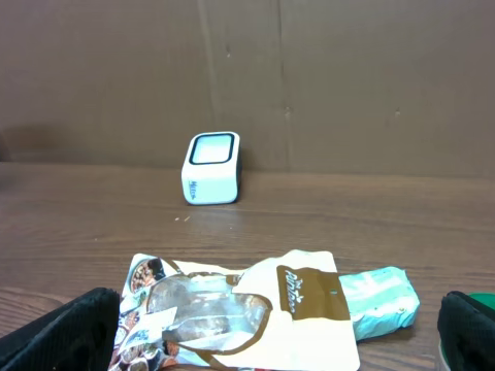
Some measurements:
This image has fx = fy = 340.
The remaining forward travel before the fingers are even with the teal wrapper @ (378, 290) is 174 millimetres.
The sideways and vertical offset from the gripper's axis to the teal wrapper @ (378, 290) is 92 millimetres to the right and 150 millimetres down.
